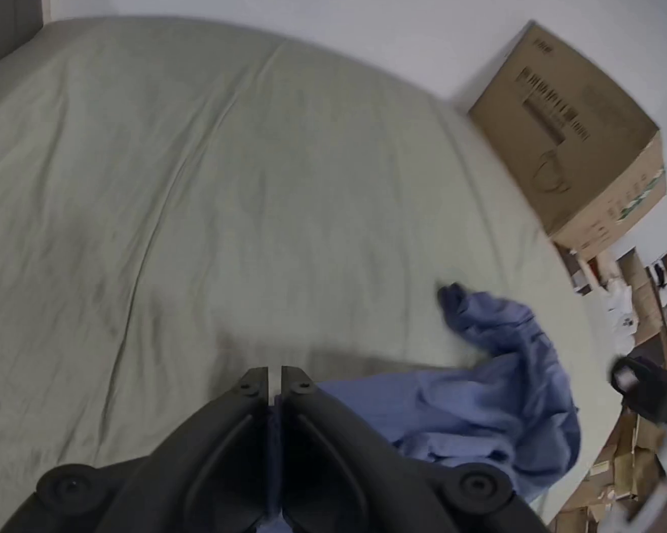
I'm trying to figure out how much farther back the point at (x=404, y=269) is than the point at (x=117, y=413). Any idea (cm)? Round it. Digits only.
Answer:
19
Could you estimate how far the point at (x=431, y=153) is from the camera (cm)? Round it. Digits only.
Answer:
55
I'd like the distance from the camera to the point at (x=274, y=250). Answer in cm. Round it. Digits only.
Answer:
27
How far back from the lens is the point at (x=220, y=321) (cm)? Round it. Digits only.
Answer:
21
